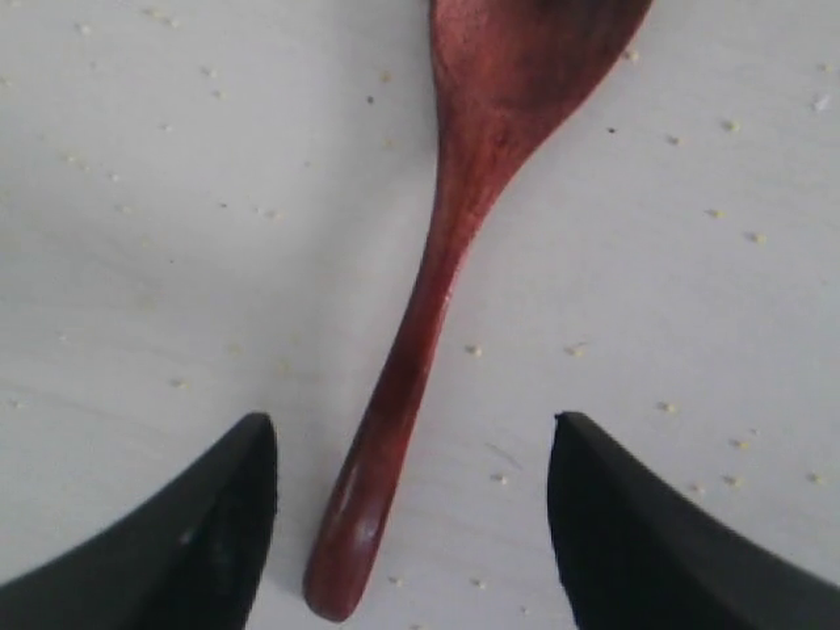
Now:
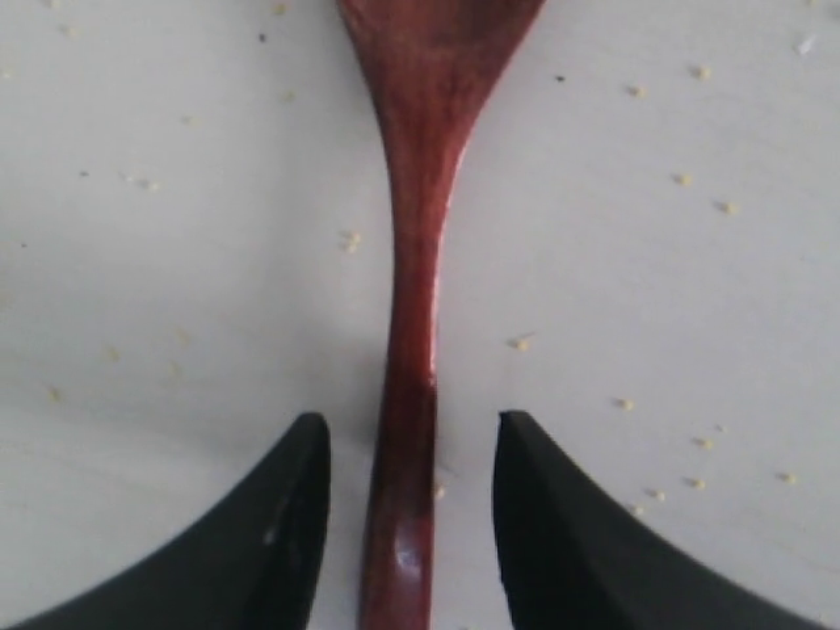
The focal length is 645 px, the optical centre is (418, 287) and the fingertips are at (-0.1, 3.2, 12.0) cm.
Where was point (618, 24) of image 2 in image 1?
[662, 87]
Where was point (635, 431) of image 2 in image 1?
[678, 431]
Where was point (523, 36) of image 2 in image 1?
[572, 111]
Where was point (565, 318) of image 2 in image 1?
[612, 329]
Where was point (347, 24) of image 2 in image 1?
[435, 74]
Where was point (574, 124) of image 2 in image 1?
[623, 167]
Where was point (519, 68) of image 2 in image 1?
[574, 126]
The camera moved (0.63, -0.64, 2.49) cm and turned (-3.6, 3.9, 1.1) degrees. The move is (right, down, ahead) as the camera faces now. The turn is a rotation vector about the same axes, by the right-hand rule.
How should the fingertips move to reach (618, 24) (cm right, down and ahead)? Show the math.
Match in image 1: (662, 87)
Lens distortion: small, but the parallax is too slight for a reliable depth
Estimated depth ~ 11.2 cm
Right of the camera = (x - centre x) * depth / focal length = (618 - 418) * 11.2 / 645 = 3.5 cm
Down from the camera = (y - centre y) * depth / focal length = (24 - 287) * 11.2 / 645 = -4.6 cm
From the fingertips = (right, down, depth) - fingertips = (3.5, -4.6, 11.2) - (-0.1, 3.2, 12.0) = (3.6, -7.8, -0.8) cm
Would closing now pinch that exact spot? no
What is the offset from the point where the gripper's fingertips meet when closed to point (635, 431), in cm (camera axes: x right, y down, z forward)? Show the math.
Match in image 1: (678, 431)
Lens distortion: small
Corrected for the turn = (678, 431) rotated by (3.6, -3.9, -1.1) degrees = (628, 382)
Disparity in y = 382 - 431 = -49 px
Pixels from centre = 382 - 287 = 95 px
Depth = (focal length * move down - pixels from centre * move ahead) / disparity = (645 * (-0.64) - 95 * 2.49) / (-49) = (-412.8 - 236.55) / (-49) = -649.35 / (-49) = 13.3 cm
Right of the camera = (x - centre x) * depth / focal length = (635 - 418) * 13.3 / 645 = 4.5 cm
Down from the camera = (y - centre y) * depth / focal length = (431 - 287) * 13.3 / 645 = 3.0 cm
From the fingertips = (right, down, depth) - fingertips = (4.5, 3.0, 13.3) - (-0.1, 3.2, 12.0) = (4.6, -0.2, 1.3) cm
Would closing now pinch that exact spot? maybe
